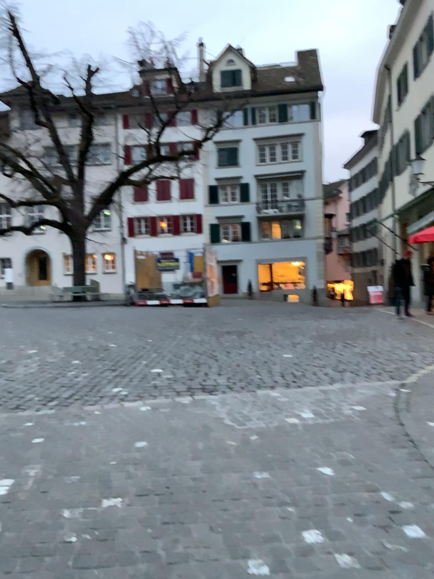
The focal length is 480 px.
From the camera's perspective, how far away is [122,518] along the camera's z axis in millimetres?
2566

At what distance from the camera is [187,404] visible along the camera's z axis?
4.63m

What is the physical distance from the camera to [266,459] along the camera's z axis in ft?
10.9

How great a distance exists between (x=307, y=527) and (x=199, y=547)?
1.90ft

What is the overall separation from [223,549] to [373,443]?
1.74 m

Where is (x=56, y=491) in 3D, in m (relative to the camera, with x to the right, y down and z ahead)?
(-0.96, 1.25, 2.90)

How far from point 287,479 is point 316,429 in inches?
37.7

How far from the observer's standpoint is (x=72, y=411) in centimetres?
446

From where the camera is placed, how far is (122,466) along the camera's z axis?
325 centimetres

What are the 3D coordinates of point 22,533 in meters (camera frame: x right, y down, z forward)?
(-0.97, 1.26, 2.43)

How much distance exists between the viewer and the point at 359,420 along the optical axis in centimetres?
407

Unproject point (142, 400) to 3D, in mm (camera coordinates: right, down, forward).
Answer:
(-728, 1157, 4777)

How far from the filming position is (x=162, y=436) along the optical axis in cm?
380

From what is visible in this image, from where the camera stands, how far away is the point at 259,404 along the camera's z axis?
180 inches

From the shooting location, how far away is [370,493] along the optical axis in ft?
9.26
